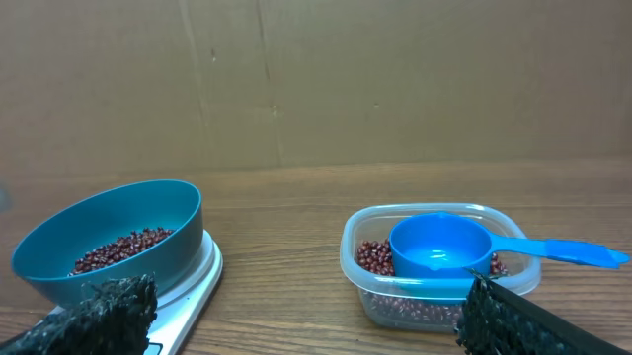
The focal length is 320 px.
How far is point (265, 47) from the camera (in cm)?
56.6
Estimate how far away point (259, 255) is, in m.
0.404
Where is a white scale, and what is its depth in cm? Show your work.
Pixel: (183, 301)
Endpoints: (168, 289), (202, 308)
Size in the image = sqrt((202 - 168)^2 + (308 - 289)^2) = 39 px
Physical size ≈ 3.8 cm
Depth = focal length * physical size / size in the image = 320 * 3.8 / 39 = 31.2 cm
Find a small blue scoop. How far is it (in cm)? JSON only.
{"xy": [441, 245], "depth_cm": 32.3}
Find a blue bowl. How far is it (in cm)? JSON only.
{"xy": [154, 203], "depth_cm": 39.5}
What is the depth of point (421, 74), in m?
0.547
